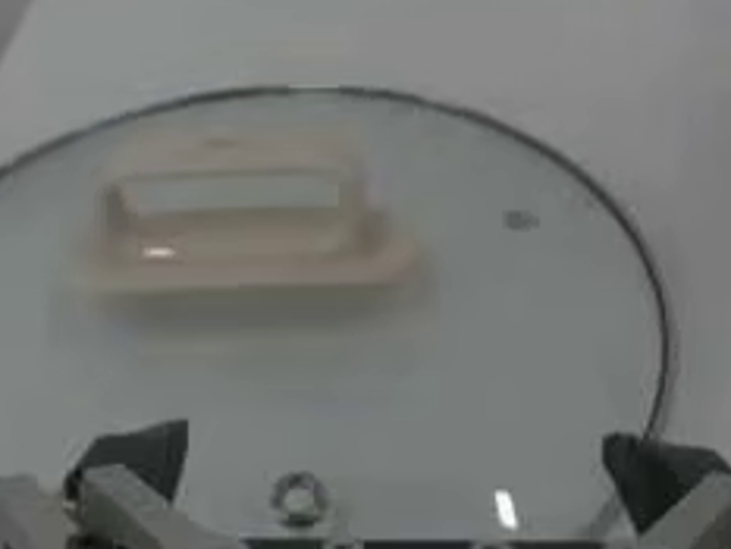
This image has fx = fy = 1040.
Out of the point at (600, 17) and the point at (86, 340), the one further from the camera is the point at (600, 17).
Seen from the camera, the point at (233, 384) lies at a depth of 32.6 centimeters.
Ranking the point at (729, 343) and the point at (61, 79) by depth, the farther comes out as the point at (61, 79).
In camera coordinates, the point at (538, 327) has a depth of 33.6 centimeters.
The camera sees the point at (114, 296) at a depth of 35.9 centimeters.
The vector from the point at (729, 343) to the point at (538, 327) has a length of 6.1 centimeters.
